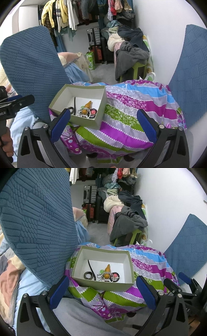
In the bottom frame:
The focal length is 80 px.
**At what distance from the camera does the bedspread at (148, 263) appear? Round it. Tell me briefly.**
From the lens, the bedspread at (148, 263) is about 19 inches away.

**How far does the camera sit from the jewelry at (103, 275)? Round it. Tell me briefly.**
The jewelry at (103, 275) lies at roughly 15 inches from the camera.

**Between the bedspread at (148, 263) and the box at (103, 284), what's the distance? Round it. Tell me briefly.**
The box at (103, 284) lies at a distance from the bedspread at (148, 263) of about 15 inches.

